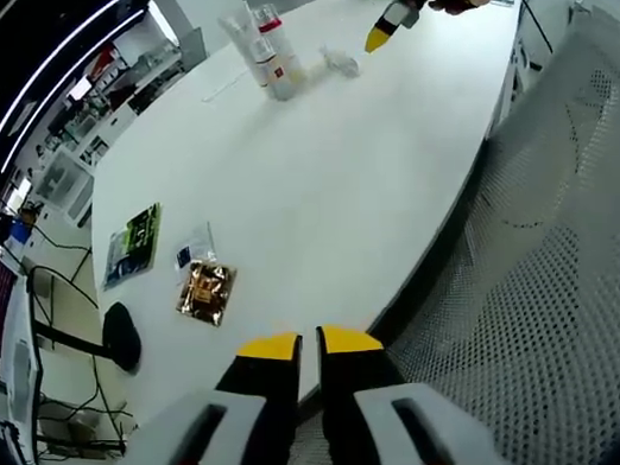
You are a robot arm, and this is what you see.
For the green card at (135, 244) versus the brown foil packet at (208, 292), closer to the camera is the brown foil packet.
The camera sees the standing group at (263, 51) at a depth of 30.4 centimeters.
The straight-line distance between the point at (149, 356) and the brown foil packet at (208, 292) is 12.4 centimeters.
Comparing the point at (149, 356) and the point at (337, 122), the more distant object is the point at (337, 122).
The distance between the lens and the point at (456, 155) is 22.0 centimeters.
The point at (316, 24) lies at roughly 63.4 centimeters from the camera.
